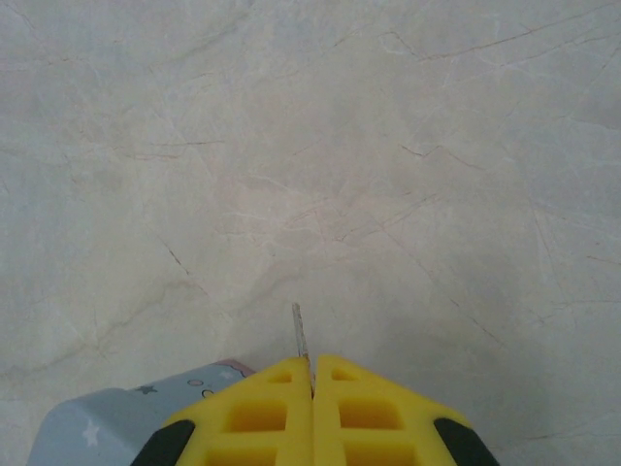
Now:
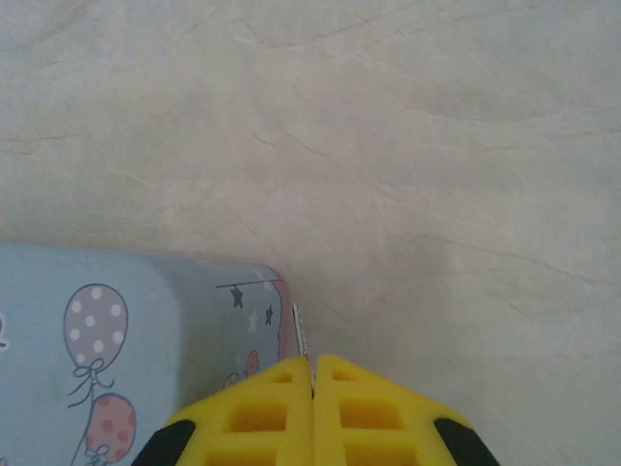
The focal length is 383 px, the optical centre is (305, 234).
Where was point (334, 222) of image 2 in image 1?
[488, 236]
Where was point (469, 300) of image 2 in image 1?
out of view
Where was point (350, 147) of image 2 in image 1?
[509, 159]
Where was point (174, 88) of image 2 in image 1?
[320, 98]
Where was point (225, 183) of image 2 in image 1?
[370, 191]
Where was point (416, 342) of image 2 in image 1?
[582, 369]
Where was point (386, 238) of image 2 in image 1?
[548, 255]
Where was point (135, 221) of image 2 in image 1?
[276, 224]
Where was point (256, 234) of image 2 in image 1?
[401, 243]
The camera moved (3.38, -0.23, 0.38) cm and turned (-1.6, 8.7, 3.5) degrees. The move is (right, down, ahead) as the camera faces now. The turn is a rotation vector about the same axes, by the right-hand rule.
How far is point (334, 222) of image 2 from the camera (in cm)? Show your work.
Match in image 1: (488, 236)
Lens distortion: small
Without the rotation = (488, 236) rotated by (1.6, -8.7, -3.5) degrees = (421, 217)
Shift in x = 421 - 334 = 87 px
Pixels from centre = 421 - 305 = 116 px
Depth = (focal length * move right - pixels from centre * move ahead) / shift = (383 * 3.38 - 116 * 0.38) / 87 = (1294.54 - 44.08) / 87 = 1250.46 / 87 = 14.4 cm
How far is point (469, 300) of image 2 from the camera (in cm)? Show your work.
Match in image 1: out of view, so can't triangulate
Estimated depth ≈ 12.8 cm
